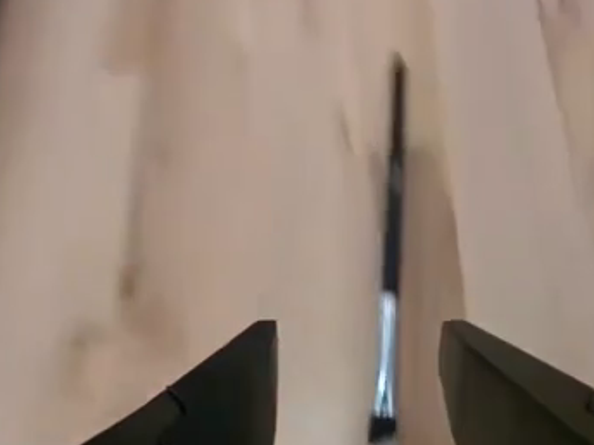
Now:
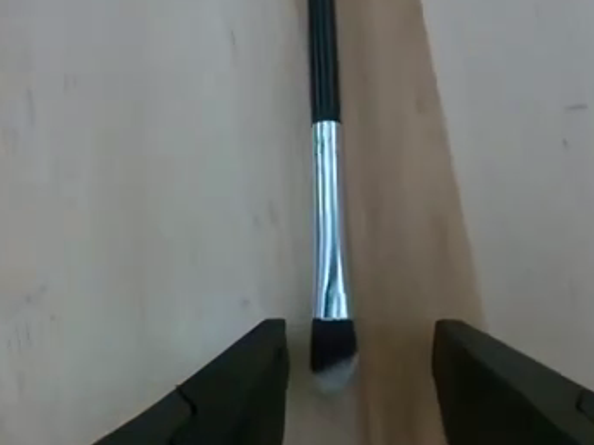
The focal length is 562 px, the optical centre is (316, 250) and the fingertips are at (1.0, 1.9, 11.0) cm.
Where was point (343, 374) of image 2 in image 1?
out of view
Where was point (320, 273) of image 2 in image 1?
[378, 381]
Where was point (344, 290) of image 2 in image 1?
[391, 394]
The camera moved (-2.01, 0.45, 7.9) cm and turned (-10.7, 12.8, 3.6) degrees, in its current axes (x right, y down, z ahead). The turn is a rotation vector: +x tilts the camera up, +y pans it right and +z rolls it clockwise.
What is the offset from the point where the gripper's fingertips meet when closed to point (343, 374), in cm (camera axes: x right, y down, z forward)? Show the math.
Match in image 1: out of view, so can't triangulate
Depth ≈ 10.6 cm
Right of the camera = (x - centre x) × depth / focal length = (343 - 316) × 10.6 / 562 = 0.5 cm
Down from the camera = (y - centre y) × depth / focal length = (374 - 250) × 10.6 / 562 = 2.3 cm
Offset = (right, down, depth) - fingertips = (0.5, 2.3, 10.6) - (1.0, 1.9, 11.0) = (-0.5, 0.4, -0.4) cm
Between the fingers? yes
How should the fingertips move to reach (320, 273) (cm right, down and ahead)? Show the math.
Match in image 1: (378, 381)
Lens distortion: small
Without the rotation = (378, 381) rotated by (10.7, -12.8, -3.6) degrees = (256, 273)
Parallax in x = 256 - 320 = -64 px
Pixels from centre = 256 - 316 = -60 px
Depth = (focal length × move right - pixels from centre × move ahead) / parallax = (562 × (-2.01) - (-60) × 7.9) / (-64) = (-1129.62 - (-474)) / (-64) = -655.62 / (-64) = 10.2 cm
Right of the camera = (x - centre x) × depth / focal length = (320 - 316) × 10.2 / 562 = 0.1 cm
Down from the camera = (y - centre y) × depth / focal length = (273 - 250) × 10.2 / 562 = 0.4 cm
Offset = (right, down, depth) - fingertips = (0.1, 0.4, 10.2) - (1.0, 1.9, 11.0) = (-0.9, -1.5, -0.8) cm
Between the fingers? maybe
